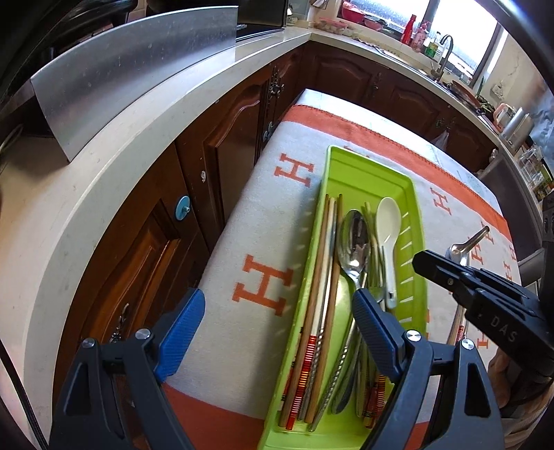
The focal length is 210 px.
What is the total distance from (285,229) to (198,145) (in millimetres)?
176

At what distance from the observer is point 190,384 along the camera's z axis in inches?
5.30

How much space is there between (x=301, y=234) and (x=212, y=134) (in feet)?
0.731

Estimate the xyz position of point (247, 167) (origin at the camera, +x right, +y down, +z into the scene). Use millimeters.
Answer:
(-77, -180, 551)

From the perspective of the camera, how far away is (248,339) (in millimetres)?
162

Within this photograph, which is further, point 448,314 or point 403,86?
point 403,86

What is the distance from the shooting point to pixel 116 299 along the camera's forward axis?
0.610 ft

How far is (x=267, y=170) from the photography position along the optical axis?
250mm

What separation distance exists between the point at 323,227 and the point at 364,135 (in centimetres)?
23.3

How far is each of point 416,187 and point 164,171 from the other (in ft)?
1.200

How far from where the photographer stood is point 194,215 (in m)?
0.341

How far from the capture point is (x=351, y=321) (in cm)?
17.7

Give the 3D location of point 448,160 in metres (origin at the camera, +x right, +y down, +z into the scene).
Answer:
(0.438, -0.189, 0.385)

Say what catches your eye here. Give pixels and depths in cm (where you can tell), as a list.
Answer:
- white ceramic spoon (388,221): 21.5 cm
- green utensil tray (413,194): 21.3 cm
- steel spoon (355,242): 19.3 cm
- pale countertop (86,207)
- metal splash panel (139,69)

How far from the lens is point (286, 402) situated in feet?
0.435

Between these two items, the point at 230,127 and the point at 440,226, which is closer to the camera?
the point at 440,226

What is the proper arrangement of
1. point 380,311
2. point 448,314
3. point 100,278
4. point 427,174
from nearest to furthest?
point 380,311 → point 100,278 → point 448,314 → point 427,174

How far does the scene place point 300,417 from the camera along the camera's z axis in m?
0.128
